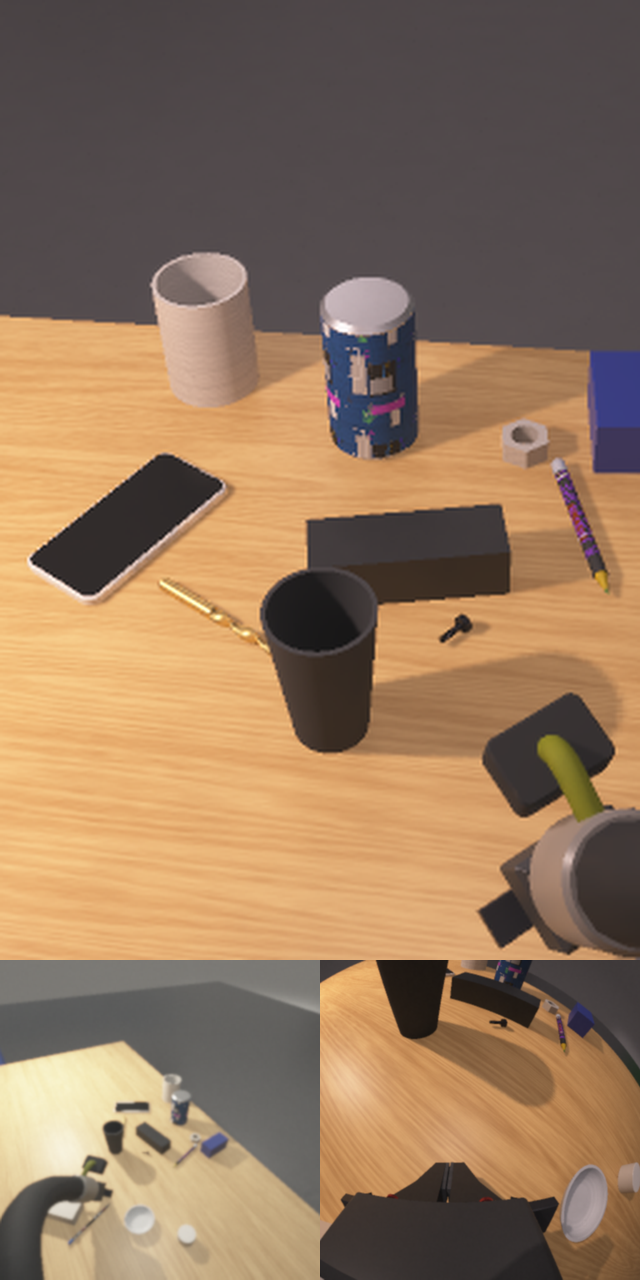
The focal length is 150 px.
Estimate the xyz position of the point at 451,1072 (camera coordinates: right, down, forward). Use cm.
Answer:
(-2.6, -4.4, 13.7)

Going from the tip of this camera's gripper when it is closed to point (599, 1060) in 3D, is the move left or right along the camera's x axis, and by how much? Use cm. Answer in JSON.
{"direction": "right", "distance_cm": 26.6}

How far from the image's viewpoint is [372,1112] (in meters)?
0.108

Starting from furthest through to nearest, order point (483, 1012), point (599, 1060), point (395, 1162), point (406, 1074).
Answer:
point (599, 1060) → point (483, 1012) → point (406, 1074) → point (395, 1162)

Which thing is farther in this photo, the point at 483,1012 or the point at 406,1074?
the point at 483,1012

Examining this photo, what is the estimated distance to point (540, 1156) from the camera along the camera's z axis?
130 millimetres

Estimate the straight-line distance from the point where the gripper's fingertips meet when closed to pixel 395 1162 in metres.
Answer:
0.044

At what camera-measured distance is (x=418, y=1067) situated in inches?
5.20

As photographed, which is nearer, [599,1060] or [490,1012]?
[490,1012]

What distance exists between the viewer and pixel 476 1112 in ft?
0.425

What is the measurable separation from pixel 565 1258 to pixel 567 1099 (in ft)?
0.597

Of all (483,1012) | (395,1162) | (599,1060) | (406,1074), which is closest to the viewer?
(395,1162)

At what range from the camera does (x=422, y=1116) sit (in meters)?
0.118

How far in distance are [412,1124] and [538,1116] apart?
115mm

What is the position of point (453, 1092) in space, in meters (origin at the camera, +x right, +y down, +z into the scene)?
(-0.023, -0.024, 0.131)

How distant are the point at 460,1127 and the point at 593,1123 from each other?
0.548 feet

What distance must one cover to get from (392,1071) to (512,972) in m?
0.306

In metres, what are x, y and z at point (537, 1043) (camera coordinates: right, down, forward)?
(0.081, -0.104, 0.185)

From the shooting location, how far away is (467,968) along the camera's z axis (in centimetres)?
26.9

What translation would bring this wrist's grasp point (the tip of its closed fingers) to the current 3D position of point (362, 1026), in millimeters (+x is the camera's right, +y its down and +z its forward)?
(-135, -163, 37)

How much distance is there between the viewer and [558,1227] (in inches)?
4.34

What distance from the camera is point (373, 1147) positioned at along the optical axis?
9.9cm

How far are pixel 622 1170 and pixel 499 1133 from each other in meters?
0.202

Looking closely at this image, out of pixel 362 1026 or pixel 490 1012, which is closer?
pixel 362 1026

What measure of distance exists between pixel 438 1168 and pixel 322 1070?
183 mm

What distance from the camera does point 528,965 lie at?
188mm
